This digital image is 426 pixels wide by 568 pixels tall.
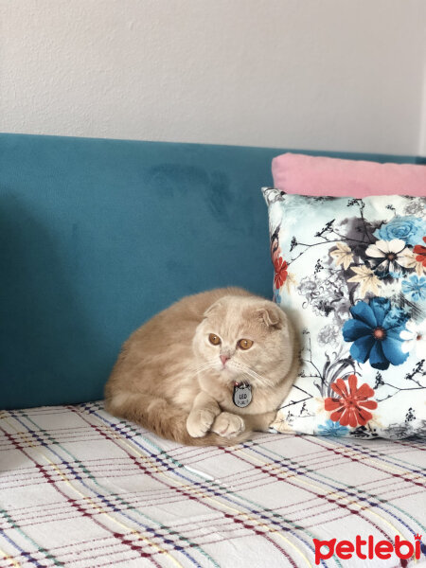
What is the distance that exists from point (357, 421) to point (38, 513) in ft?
1.99

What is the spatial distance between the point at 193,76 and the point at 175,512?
4.09ft

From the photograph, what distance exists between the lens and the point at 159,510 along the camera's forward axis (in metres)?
0.95

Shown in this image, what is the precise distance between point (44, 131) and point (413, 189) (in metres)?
0.90

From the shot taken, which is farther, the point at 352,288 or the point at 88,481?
the point at 352,288

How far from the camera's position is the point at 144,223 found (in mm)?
1511

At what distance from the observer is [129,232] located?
4.90ft

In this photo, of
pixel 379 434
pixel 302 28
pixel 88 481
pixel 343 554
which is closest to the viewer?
pixel 343 554

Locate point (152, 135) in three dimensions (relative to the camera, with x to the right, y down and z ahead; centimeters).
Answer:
(-16, -40, 177)

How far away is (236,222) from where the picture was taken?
162 centimetres

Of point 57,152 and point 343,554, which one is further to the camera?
point 57,152

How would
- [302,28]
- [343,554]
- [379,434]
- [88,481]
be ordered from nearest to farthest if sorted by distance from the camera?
1. [343,554]
2. [88,481]
3. [379,434]
4. [302,28]

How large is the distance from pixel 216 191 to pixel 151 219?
184 millimetres

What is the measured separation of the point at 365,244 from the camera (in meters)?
1.27

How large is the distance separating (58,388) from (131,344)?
183 millimetres

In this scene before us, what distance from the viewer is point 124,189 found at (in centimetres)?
149

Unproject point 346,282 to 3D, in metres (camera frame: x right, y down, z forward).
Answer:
(0.25, 0.00, 1.26)

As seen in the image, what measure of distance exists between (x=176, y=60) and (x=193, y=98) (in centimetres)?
11

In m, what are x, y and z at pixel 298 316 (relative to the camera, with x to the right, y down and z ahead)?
(0.17, 0.07, 1.31)

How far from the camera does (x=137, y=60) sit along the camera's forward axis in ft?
5.61

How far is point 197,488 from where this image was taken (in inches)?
41.5

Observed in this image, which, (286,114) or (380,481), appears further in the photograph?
(286,114)

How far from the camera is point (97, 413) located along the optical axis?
141 cm
